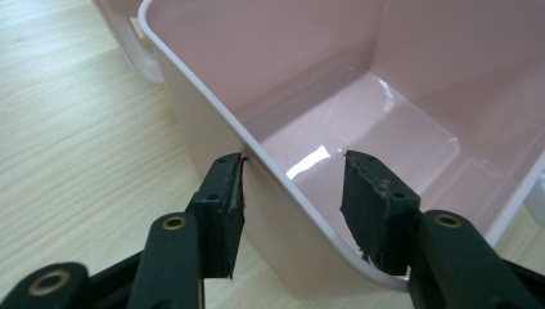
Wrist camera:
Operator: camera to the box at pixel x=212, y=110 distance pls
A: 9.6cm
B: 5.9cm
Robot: A
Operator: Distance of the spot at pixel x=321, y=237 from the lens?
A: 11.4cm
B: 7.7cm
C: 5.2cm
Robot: B
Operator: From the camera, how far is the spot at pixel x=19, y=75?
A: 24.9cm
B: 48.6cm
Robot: A
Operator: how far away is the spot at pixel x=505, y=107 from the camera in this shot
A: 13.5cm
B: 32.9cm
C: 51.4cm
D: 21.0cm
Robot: D
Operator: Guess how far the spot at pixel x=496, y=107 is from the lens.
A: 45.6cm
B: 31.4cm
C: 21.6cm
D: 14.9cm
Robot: C
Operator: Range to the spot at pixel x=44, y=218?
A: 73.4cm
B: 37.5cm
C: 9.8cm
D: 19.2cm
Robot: D
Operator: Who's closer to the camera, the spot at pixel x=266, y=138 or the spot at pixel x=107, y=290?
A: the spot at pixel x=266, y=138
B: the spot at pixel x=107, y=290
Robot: B
